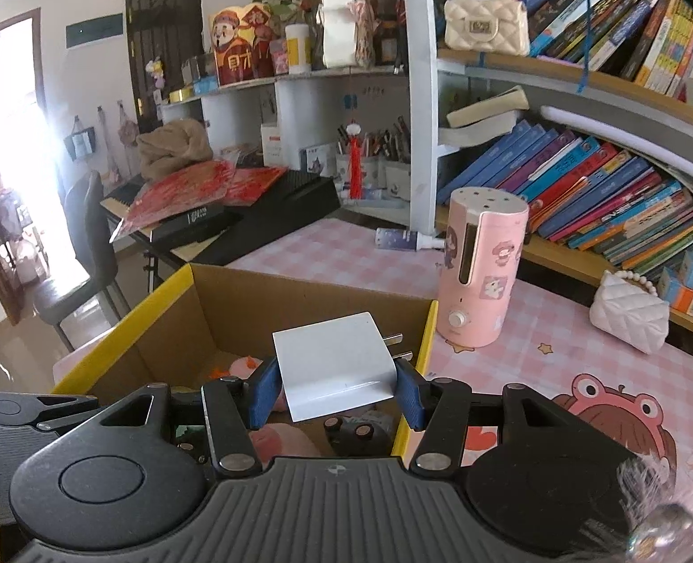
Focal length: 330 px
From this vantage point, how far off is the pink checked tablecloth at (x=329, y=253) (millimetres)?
That's 561 millimetres.

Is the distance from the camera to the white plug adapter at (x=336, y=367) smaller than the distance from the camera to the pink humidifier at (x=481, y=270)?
yes

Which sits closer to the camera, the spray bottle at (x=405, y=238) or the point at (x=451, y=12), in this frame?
That would be the point at (x=451, y=12).

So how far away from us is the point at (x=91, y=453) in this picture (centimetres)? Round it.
About 5 centimetres from the camera.

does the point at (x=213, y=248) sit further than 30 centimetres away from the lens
yes

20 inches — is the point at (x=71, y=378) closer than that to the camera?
yes

